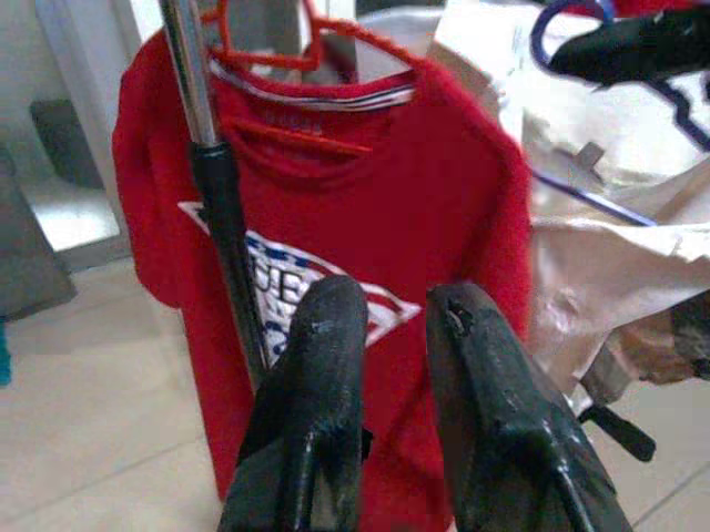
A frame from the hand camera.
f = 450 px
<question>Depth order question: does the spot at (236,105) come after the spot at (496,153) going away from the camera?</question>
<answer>Yes</answer>
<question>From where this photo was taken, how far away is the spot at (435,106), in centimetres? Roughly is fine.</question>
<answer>Relative to the camera, the spot at (435,106) sits at a depth of 26 cm.</answer>
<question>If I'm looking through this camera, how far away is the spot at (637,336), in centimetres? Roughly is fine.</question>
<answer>The spot at (637,336) appears at a camera distance of 40 cm.</answer>
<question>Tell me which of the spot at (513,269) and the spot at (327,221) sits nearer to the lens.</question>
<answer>Out of the spot at (513,269) and the spot at (327,221), closest to the camera is the spot at (513,269).</answer>
